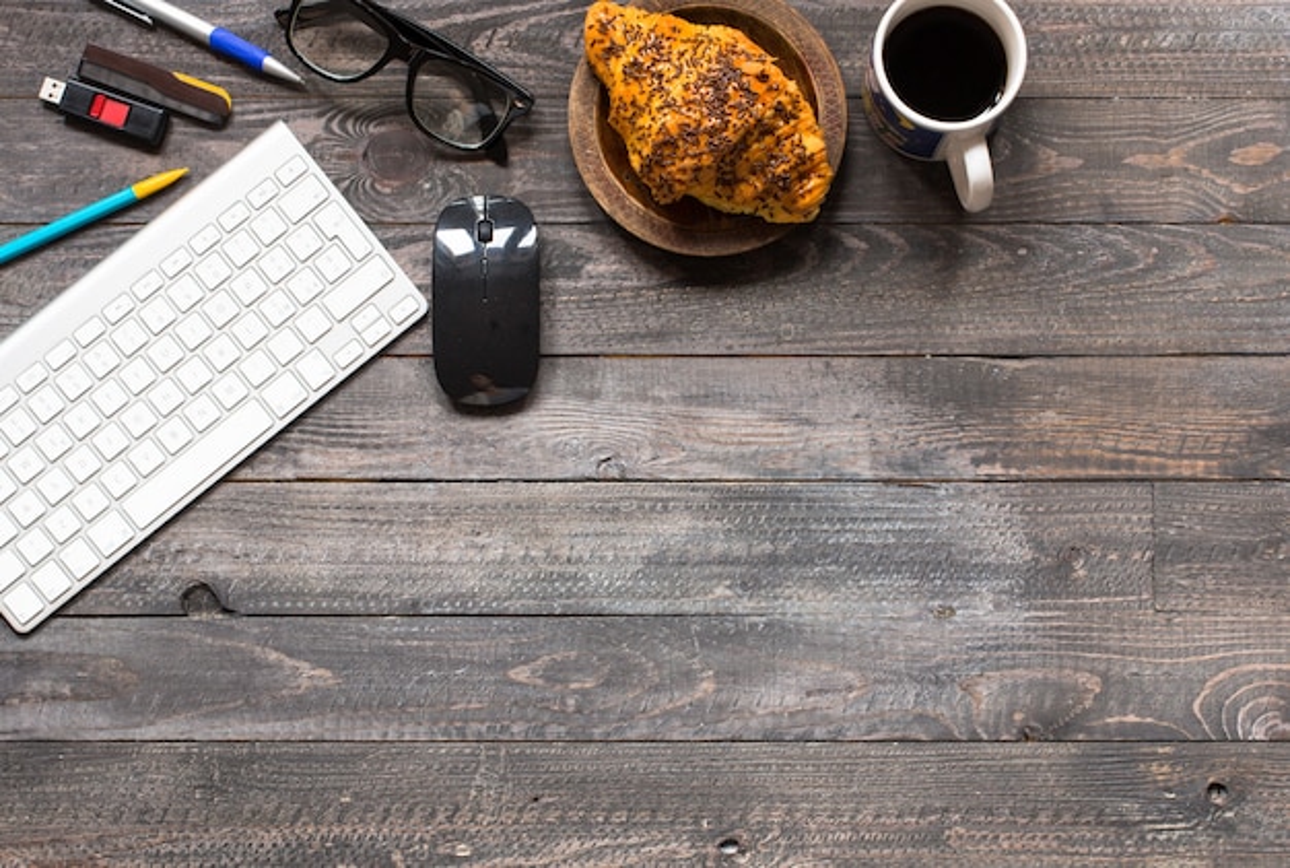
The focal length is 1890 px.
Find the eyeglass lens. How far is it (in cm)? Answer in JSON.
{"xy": [456, 102], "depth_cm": 99.0}
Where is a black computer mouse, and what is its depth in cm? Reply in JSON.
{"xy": [485, 299], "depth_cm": 96.6}
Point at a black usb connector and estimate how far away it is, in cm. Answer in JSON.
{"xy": [108, 110], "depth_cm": 98.9}
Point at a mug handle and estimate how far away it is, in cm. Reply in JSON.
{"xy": [971, 174], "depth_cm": 93.8}
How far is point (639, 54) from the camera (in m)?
0.94
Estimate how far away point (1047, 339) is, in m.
1.00
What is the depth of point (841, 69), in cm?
99.5
